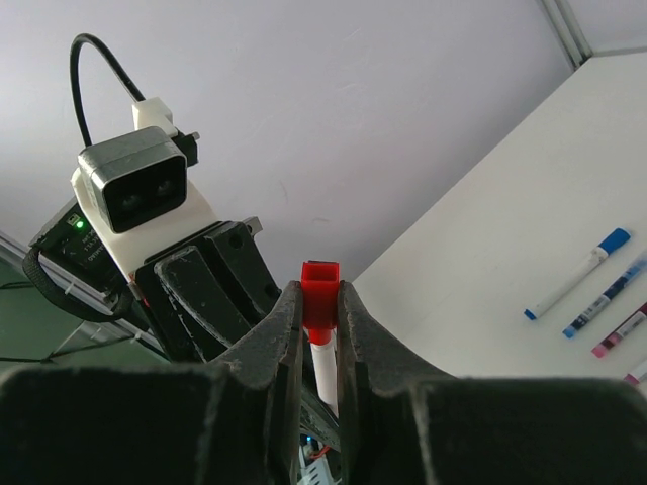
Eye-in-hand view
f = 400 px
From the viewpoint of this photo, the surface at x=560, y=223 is 52.4 cm away.
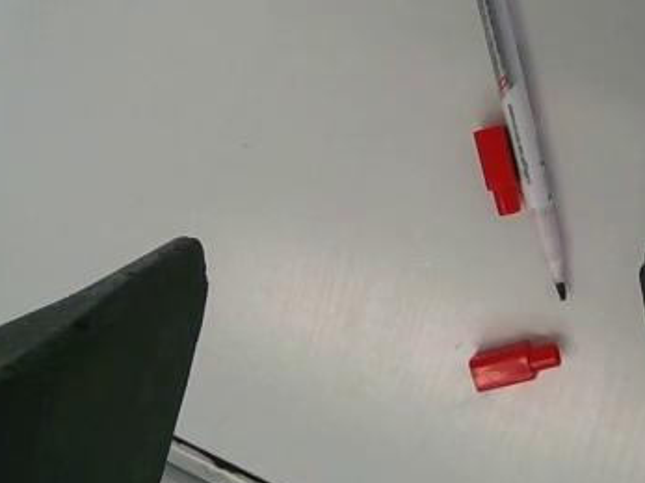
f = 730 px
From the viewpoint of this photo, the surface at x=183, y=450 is 36.1 cm away.
